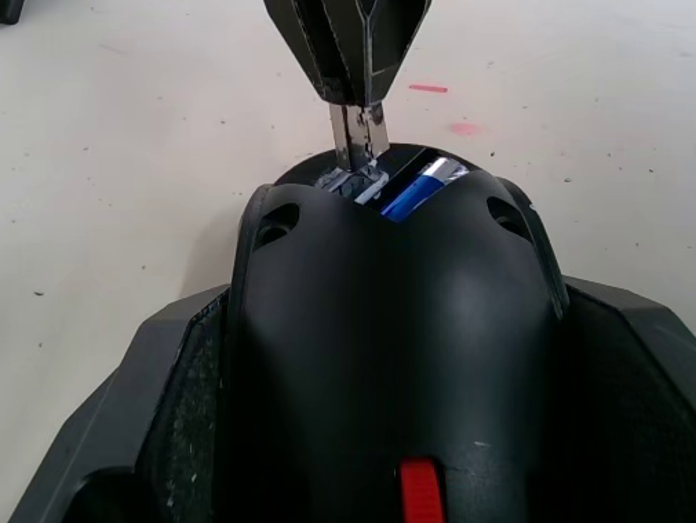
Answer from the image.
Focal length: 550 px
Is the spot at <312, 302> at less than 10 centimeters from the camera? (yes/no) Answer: yes
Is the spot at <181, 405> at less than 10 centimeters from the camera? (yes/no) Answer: yes
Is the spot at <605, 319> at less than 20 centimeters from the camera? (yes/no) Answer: yes
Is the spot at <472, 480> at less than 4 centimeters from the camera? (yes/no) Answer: no
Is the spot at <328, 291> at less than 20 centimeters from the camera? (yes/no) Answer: yes
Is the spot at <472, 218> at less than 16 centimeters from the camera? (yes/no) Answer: yes
